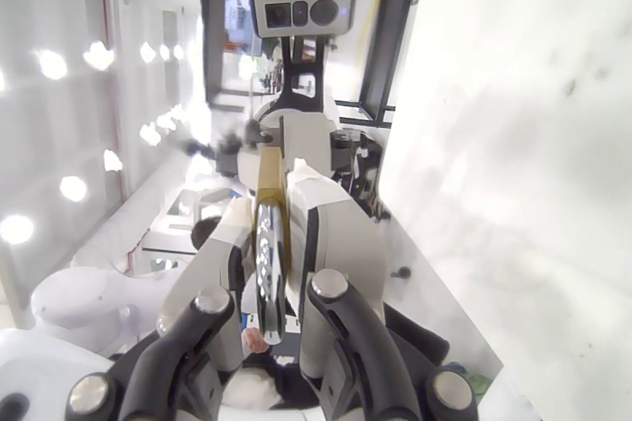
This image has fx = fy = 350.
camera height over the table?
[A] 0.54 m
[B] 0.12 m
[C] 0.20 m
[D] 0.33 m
C

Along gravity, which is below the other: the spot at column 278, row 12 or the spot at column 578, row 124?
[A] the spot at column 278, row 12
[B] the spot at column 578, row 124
B

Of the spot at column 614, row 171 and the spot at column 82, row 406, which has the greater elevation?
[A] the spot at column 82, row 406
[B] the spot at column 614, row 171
A

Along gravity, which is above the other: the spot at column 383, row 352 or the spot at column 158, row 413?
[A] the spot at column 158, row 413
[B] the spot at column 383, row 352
A

